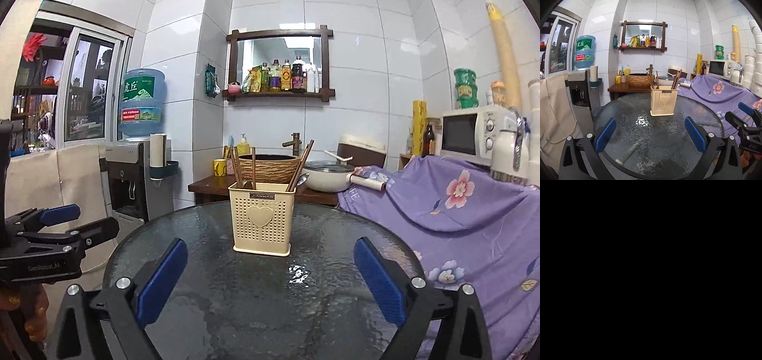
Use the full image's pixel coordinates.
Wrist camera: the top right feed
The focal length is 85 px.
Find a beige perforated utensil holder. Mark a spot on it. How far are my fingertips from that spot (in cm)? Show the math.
Where the fingertips would meet: at (650, 115), depth: about 13.1 cm
Beige perforated utensil holder: at (664, 100), depth: about 43.6 cm
Forward = object depth - fingertip depth = 43.6 - 13.1 = 30.5 cm
Right of the fingertips: about 6.9 cm
Down from the fingertips: about 0.4 cm
Total distance = sqrt(forward^2 + right^2 + down^2) = sqrt(30.5^2 + 6.9^2 + 0.4^2) = 31.3 cm
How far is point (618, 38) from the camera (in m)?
1.071
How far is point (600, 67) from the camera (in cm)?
90.6
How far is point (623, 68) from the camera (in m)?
1.317
